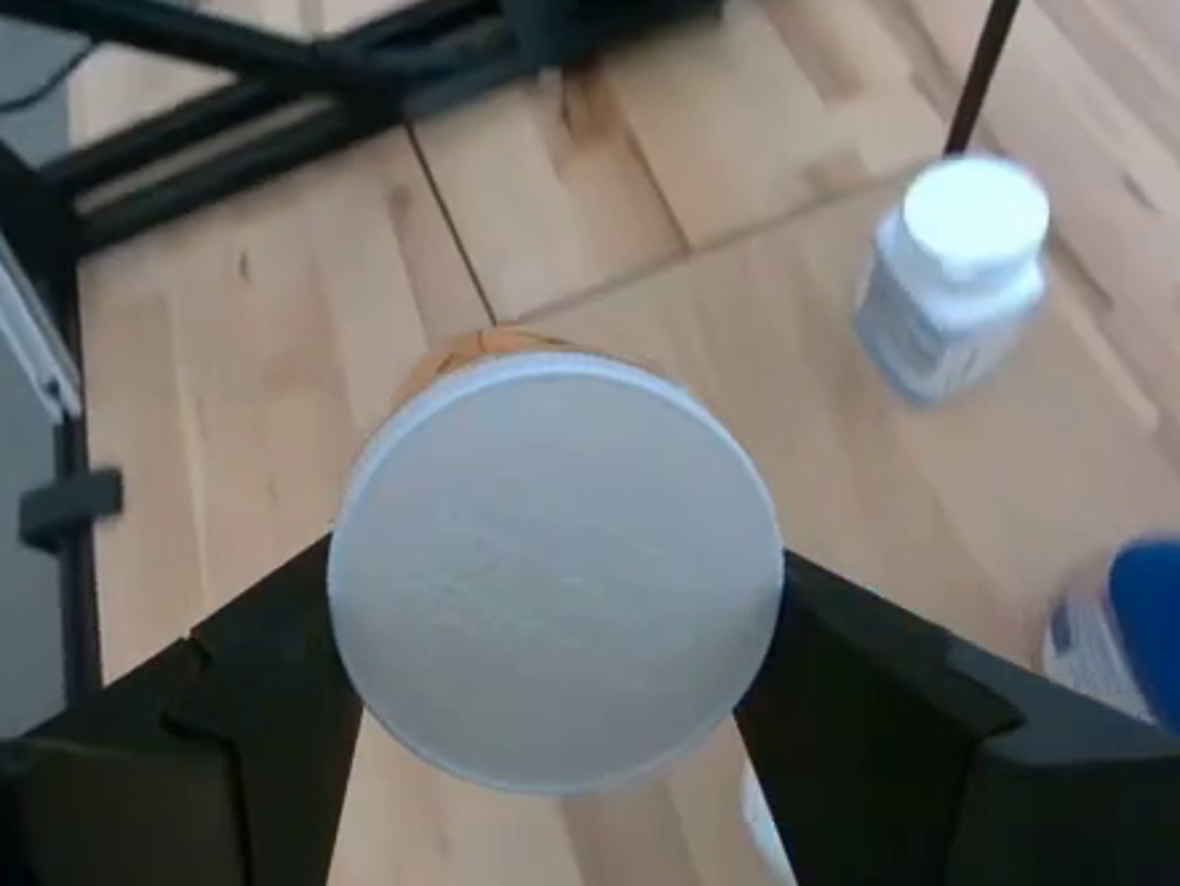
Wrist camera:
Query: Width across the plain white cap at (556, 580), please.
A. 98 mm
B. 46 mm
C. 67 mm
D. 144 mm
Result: B.
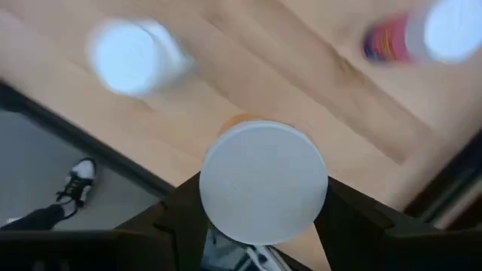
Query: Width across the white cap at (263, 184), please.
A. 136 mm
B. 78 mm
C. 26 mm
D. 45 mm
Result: D.
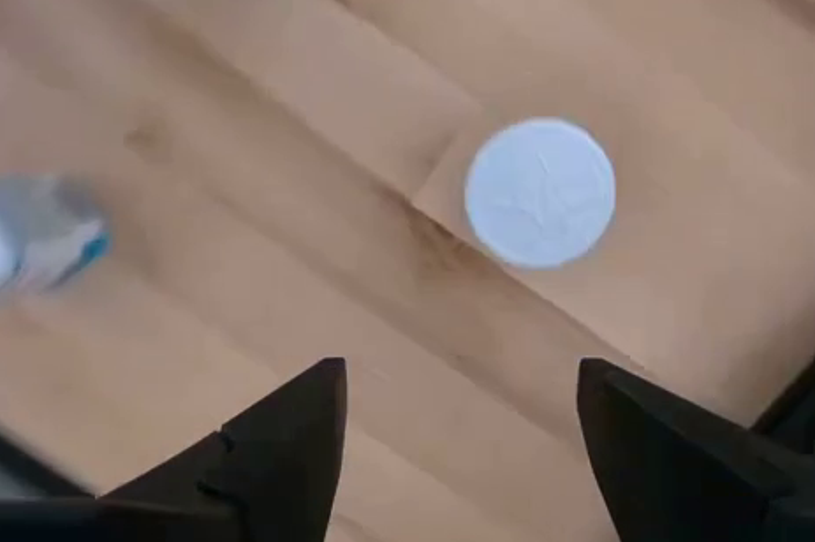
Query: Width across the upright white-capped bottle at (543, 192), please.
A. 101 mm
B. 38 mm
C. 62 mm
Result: B.
